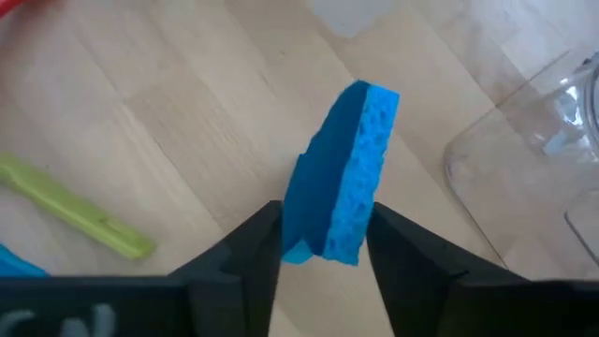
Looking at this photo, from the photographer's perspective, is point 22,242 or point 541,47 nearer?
point 22,242

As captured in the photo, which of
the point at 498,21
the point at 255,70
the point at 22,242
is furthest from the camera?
the point at 498,21

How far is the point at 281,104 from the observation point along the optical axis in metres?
0.211

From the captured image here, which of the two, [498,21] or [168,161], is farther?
[498,21]

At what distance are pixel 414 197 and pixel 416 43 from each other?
0.422 feet

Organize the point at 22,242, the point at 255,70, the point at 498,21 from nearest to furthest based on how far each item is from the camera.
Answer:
1. the point at 22,242
2. the point at 255,70
3. the point at 498,21

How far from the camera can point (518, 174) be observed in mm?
245

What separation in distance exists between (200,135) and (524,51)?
29.5 cm

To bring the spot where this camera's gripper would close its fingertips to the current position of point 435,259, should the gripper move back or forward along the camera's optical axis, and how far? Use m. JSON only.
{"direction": "back", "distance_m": 0.045}

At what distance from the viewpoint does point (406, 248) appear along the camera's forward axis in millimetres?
75

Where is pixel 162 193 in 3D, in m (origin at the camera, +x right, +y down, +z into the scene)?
(-0.082, 0.015, 0.182)

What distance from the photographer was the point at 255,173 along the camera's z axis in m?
0.197

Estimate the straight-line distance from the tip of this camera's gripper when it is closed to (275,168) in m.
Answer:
0.097

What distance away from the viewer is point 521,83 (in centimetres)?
26.6

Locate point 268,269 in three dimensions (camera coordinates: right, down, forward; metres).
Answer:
(-0.008, 0.025, 0.077)

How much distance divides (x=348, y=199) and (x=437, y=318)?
43mm

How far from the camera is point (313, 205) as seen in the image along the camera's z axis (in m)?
0.112

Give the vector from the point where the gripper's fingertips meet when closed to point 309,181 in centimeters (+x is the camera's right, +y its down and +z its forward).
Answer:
(-0.6, -1.3, 1.5)

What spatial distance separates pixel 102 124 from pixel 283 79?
0.388 feet

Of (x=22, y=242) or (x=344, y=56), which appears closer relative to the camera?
(x=22, y=242)

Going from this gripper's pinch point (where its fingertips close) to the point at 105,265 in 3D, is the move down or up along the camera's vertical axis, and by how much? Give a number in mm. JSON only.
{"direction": "down", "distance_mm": 35}

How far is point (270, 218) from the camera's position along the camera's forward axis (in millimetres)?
88

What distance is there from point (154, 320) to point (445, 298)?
52mm

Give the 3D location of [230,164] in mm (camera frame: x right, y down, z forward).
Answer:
(-43, -3, 195)

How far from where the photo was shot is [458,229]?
22.2 centimetres

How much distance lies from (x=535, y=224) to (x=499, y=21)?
7.19 inches

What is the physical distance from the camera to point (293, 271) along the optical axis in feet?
0.622
